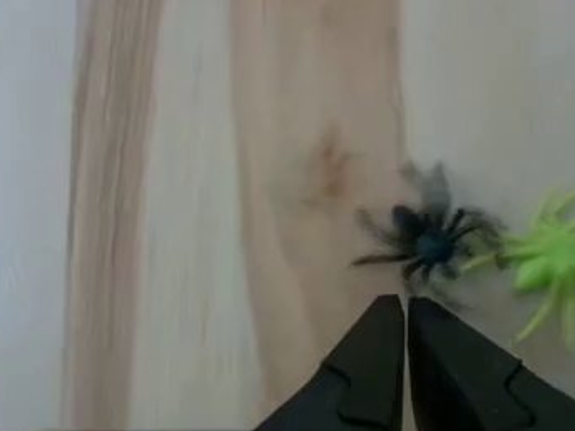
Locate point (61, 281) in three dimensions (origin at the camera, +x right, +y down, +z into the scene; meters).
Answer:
(-0.055, 0.016, 0.139)

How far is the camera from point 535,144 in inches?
4.52

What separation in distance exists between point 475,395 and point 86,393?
0.326ft

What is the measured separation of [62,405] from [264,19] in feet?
0.34

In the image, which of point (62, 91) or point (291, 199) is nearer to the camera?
point (291, 199)

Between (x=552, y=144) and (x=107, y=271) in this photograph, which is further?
(x=107, y=271)

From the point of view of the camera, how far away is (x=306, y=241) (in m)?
0.12

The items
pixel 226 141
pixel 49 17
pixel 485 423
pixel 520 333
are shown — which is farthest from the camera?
pixel 49 17

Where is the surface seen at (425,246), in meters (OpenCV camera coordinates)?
(0.031, 0.007, 0.117)

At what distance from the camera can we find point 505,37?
121mm

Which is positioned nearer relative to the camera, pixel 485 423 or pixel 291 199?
pixel 485 423

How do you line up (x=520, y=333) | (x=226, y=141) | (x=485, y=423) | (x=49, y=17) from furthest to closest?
1. (x=49, y=17)
2. (x=226, y=141)
3. (x=520, y=333)
4. (x=485, y=423)

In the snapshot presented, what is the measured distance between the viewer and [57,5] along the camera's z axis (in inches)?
6.11

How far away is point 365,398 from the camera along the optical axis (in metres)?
0.06

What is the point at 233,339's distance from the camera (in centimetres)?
12.5

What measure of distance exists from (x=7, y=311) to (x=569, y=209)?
0.14m

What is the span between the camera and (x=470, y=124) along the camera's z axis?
12.0 cm

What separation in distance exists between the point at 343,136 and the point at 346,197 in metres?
0.01

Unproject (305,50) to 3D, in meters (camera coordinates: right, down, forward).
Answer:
(0.005, -0.040, 0.134)

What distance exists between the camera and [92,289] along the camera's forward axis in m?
0.14

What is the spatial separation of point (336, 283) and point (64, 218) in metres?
0.07

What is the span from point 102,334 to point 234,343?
0.03m

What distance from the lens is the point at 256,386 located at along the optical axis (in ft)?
0.40
